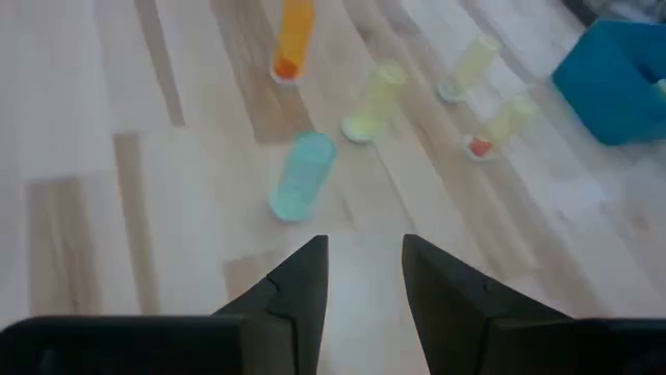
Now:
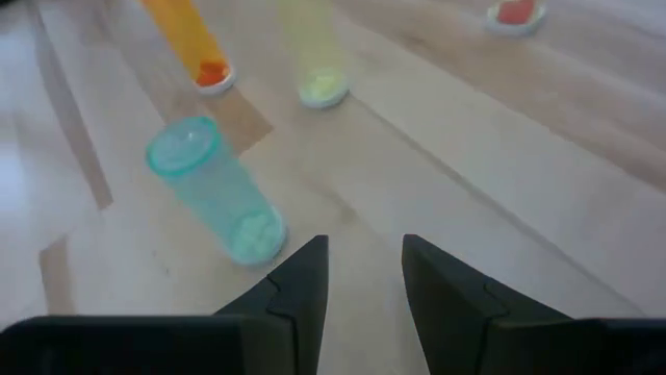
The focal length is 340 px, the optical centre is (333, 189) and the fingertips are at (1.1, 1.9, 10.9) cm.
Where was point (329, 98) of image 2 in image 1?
[360, 138]
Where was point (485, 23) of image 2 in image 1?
[461, 143]
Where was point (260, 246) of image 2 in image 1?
[294, 211]
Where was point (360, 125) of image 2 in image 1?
[372, 165]
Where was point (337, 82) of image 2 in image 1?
[368, 130]
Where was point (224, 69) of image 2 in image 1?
[296, 73]
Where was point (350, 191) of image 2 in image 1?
[353, 203]
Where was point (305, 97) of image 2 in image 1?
[345, 127]
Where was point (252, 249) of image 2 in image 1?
[291, 212]
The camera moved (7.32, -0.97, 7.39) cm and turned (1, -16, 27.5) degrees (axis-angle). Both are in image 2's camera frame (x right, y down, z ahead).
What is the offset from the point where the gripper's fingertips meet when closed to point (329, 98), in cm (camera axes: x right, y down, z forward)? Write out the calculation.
In image 1: (360, 138)
Lens distortion: small
With the camera's turn undone = (360, 138) rotated by (-1, 16, -27.5) degrees = (429, 111)
Disparity in x = 429 - 329 = 100 px
Pixels from centre = 429 - 333 = 96 px
Depth = (focal length · move right - pixels from centre · move ahead) / disparity = (340 · 7.32 - 96 · 7.39) / 100 = (2488.8 - 709.44) / 100 = 1779.36 / 100 = 17.8 cm
Right of the camera = (x - centre x) · depth / focal length = (329 - 333) · 17.8 / 340 = -0.2 cm
Down from the camera = (y - centre y) · depth / focal length = (98 - 189) · 17.8 / 340 = -4.8 cm
From the fingertips = (right, down, depth) - fingertips = (-0.2, -4.8, 17.8) - (1.1, 1.9, 10.9) = (-1.3, -6.7, 6.9) cm
Is that point where the fingertips would close? no
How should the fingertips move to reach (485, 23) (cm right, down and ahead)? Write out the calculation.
In image 1: (461, 143)
Lens distortion: small
With the camera's turn undone = (461, 143) rotated by (-1, 16, -27.5) degrees = (538, 56)
Disparity in x = 538 - 485 = 53 px
Pixels from centre = 538 - 333 = 205 px
Depth = (focal length · move right - pixels from centre · move ahead) / disparity = (340 · 7.32 - 205 · 7.39) / 53 = (2488.8 - 1514.95) / 53 = 973.85 / 53 = 18.4 cm
Right of the camera = (x - centre x) · depth / focal length = (485 - 333) · 18.4 / 340 = 8.2 cm
Down from the camera = (y - centre y) · depth / focal length = (23 - 189) · 18.4 / 340 = -9.0 cm
From the fingertips = (right, down, depth) - fingertips = (8.2, -9.0, 18.4) - (1.1, 1.9, 10.9) = (7.1, -10.9, 7.5) cm
Is that point where the fingertips would close? no
